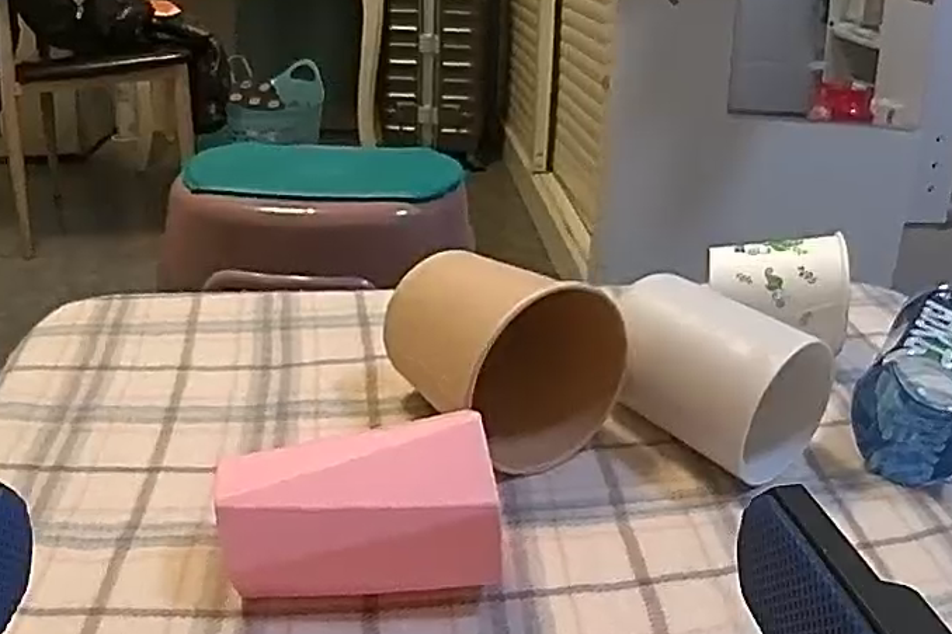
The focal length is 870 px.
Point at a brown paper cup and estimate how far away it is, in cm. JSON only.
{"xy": [487, 337], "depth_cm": 34.1}
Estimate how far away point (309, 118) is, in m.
2.126
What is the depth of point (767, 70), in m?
1.404
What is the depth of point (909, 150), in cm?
134.3
